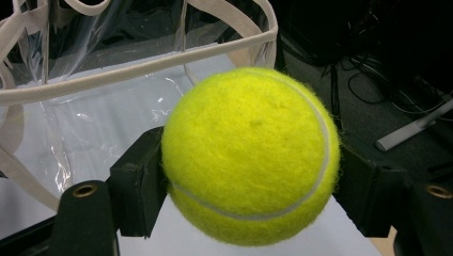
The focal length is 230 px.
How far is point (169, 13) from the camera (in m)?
0.35
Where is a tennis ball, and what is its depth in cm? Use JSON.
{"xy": [250, 147], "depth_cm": 6.9}
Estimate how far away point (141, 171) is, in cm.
6.7
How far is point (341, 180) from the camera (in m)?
0.09
